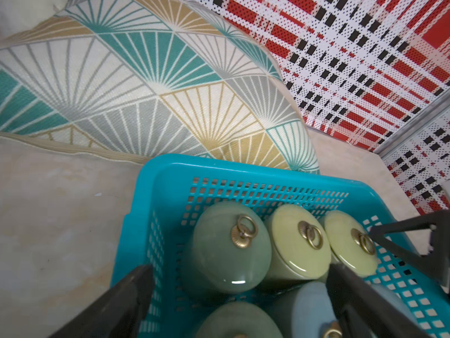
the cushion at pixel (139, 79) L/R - left
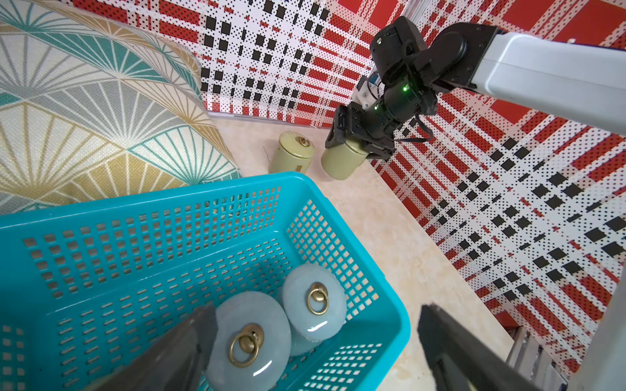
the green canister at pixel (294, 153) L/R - left
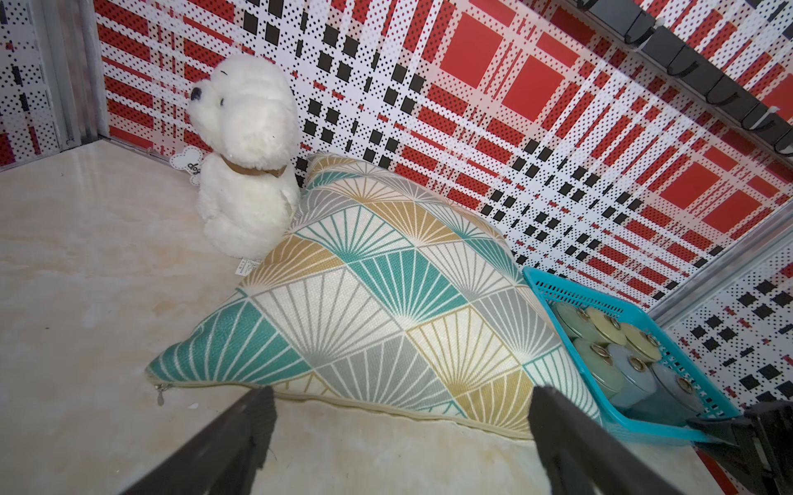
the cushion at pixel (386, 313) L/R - left
